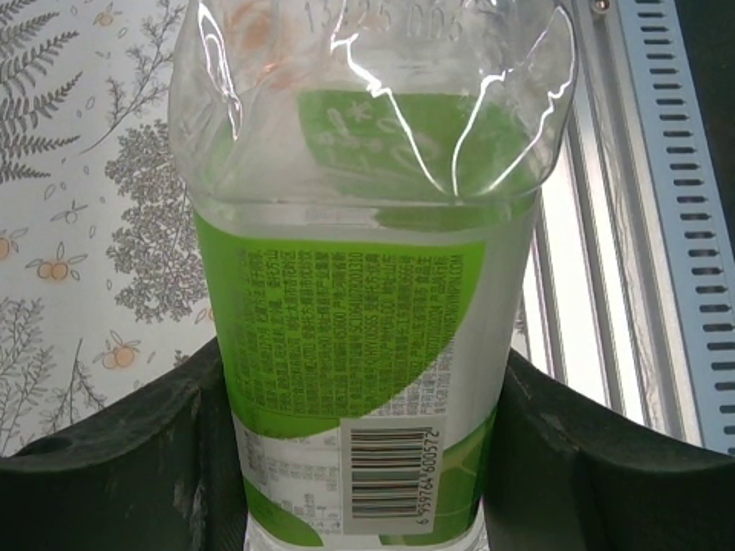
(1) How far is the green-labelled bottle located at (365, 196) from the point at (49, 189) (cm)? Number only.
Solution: 32.1
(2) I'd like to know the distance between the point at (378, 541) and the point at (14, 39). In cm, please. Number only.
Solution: 38.3
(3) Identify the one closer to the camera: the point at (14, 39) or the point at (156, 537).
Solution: point at (156, 537)
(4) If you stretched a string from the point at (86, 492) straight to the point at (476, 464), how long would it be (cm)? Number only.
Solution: 6.9
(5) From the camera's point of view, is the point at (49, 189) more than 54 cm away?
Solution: No
